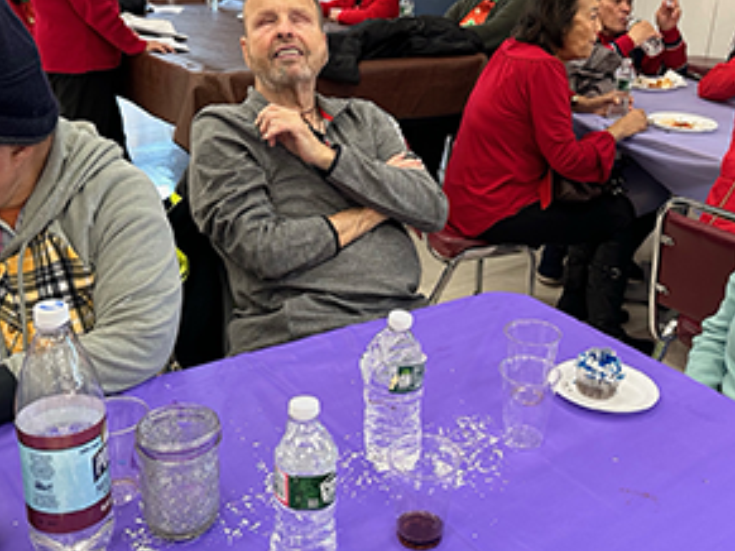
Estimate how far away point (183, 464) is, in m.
0.943
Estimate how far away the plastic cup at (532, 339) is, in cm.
130.5
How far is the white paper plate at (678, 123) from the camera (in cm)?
302.9
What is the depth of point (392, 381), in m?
1.159
